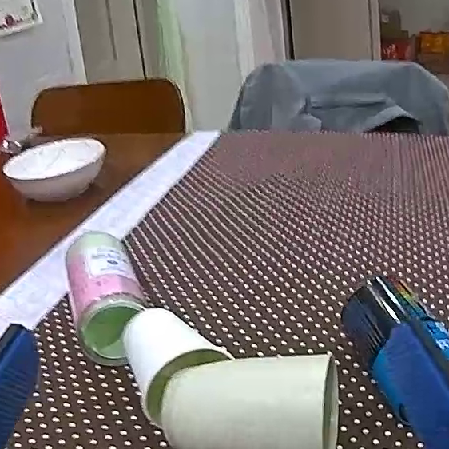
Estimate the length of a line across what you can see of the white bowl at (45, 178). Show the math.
Actual size ≈ 14.9 cm
Edge pixels: (12, 184), (104, 159)
Apparent size = √((104 − 12)² + (184 − 159)²) = 95 px
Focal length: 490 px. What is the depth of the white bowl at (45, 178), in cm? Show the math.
Distance from the camera = focal length × actual size / apparent size = 490 × 14.9 / 95 = 76.9 cm
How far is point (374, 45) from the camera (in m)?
3.69
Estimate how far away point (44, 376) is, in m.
0.40
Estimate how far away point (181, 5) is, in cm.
243.0
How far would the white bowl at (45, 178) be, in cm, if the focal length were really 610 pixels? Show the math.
Distance from the camera = focal length × actual size / apparent size = 610 × 14.9 / 95 = 95.7 cm
